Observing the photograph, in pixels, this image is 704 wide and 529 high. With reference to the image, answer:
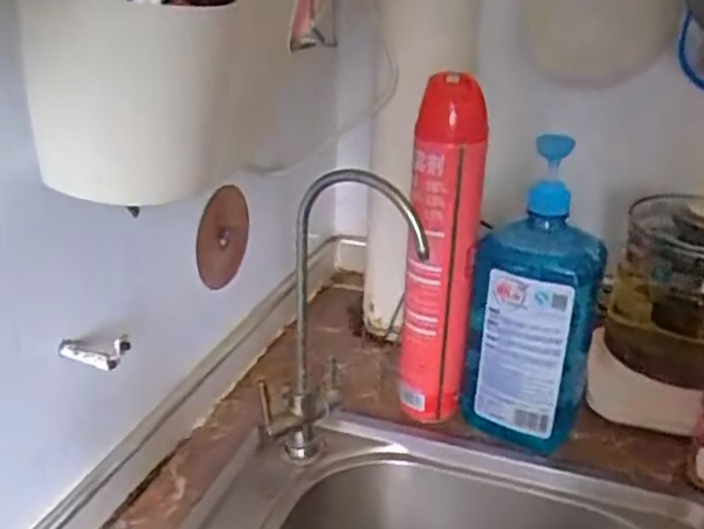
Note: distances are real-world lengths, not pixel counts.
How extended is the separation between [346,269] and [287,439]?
17.41 inches

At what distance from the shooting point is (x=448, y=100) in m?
0.610

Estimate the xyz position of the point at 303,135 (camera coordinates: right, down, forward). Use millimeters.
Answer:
(-50, -133, 736)

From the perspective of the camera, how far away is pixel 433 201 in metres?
0.623

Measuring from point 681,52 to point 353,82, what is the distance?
1.185 feet

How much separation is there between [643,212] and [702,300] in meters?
0.112

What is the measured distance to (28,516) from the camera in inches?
21.66

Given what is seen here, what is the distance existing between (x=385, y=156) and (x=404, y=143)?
3.1 cm

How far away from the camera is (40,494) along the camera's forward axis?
556mm

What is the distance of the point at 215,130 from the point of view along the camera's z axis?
623 millimetres

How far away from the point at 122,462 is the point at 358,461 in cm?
21.6

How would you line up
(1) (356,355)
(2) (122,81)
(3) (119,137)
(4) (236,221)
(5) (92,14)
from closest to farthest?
1. (5) (92,14)
2. (2) (122,81)
3. (3) (119,137)
4. (4) (236,221)
5. (1) (356,355)

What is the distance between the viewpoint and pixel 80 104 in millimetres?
534

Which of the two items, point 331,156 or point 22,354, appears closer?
point 22,354

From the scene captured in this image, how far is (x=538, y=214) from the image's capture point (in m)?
0.629

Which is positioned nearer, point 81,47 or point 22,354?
point 81,47

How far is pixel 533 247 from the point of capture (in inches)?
24.57

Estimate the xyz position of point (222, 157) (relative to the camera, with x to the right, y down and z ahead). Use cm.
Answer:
(-12.2, -10.1, 67.5)

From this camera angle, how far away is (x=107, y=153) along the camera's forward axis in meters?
0.616

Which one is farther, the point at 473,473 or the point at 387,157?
the point at 387,157

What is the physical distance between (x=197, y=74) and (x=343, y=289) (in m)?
0.503

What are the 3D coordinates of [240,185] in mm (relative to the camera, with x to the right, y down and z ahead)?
(-115, -81, 732)

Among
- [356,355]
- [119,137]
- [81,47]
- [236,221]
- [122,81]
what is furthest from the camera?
[356,355]
